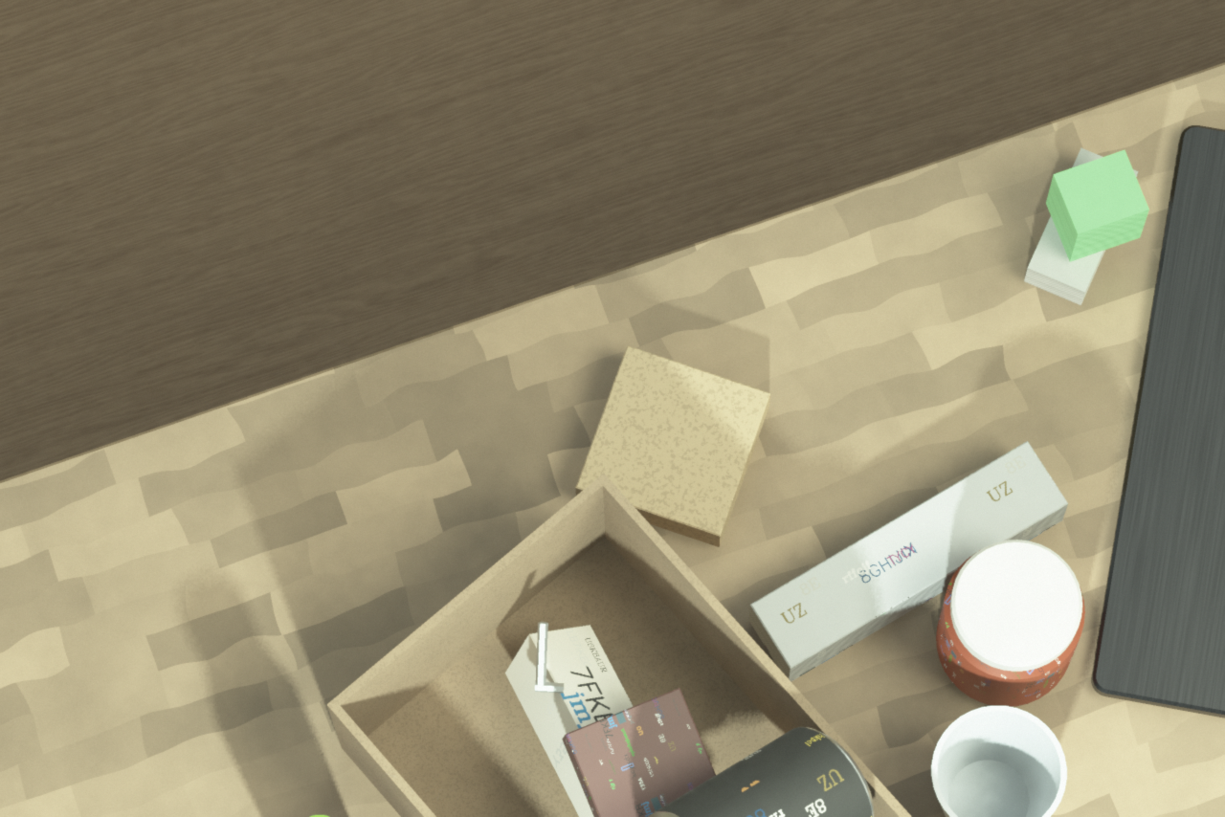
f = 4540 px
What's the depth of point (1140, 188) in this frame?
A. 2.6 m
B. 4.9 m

A.

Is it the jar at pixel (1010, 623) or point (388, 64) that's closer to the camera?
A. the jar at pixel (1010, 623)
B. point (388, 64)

A.

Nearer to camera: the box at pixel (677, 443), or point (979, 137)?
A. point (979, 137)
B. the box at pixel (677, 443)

B.

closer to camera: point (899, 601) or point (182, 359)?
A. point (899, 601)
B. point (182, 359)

A.

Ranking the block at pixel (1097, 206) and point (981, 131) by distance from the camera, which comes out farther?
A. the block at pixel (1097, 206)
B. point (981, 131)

B.

